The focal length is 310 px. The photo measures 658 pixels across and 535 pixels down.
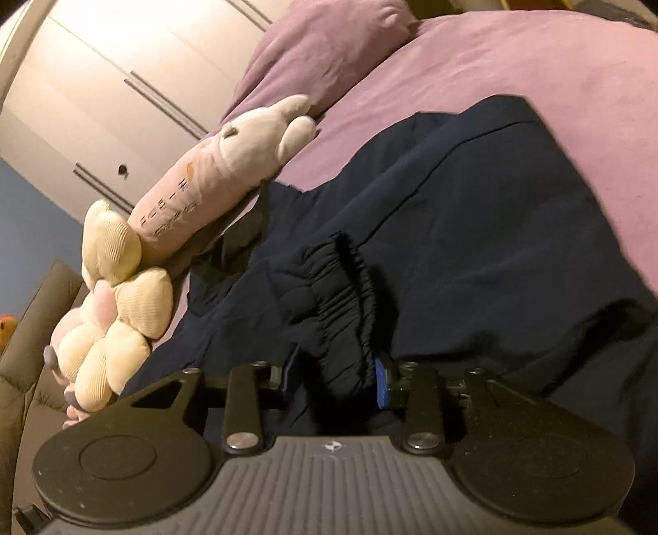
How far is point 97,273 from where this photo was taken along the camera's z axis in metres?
0.601

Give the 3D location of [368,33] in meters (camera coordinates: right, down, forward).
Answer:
(0.067, -0.484, 0.458)

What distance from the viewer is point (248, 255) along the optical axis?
1.182 ft

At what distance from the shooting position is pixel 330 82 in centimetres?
51.7

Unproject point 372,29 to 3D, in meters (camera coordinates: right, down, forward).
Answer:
(0.075, -0.494, 0.453)

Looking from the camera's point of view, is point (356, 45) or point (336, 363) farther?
point (356, 45)

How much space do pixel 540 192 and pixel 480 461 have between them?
119mm

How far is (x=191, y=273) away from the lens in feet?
1.209

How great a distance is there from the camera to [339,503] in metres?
0.041

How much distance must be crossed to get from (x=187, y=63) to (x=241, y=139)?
1.598 meters

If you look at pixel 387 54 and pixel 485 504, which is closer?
pixel 485 504

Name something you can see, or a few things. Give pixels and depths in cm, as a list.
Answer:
- elastic cuff (346, 305): 14.4 cm

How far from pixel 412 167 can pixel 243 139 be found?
0.417 meters

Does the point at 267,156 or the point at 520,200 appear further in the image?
the point at 267,156

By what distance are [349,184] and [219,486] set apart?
0.233 m

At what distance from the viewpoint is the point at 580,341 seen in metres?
0.085

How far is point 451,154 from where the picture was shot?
0.148 meters

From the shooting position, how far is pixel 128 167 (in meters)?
1.723
